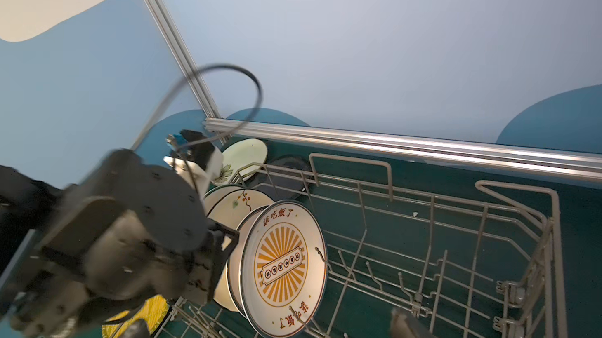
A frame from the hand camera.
**Question:** Is the separation between the white sunburst plate at column 284, row 255 and the tool tip below 20 centimeters?
**Answer:** no

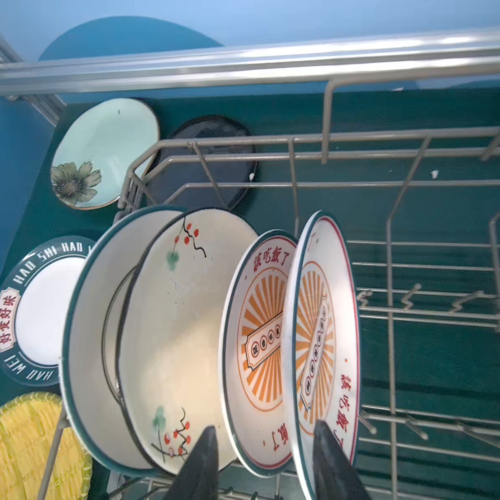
**Question:** Is the separation between the yellow woven plate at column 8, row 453 and the tool tip below 80 centimeters?
**Answer:** yes

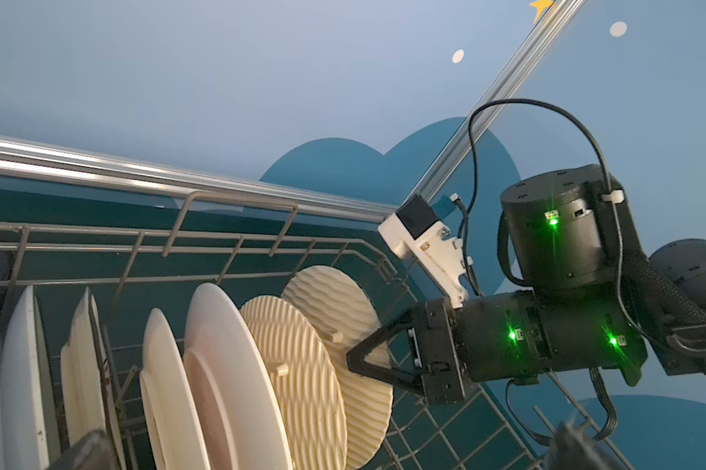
**Question:** Is the separation between the outermost white plate at column 230, row 385 and the tool tip below 50 centimeters?
**Answer:** yes

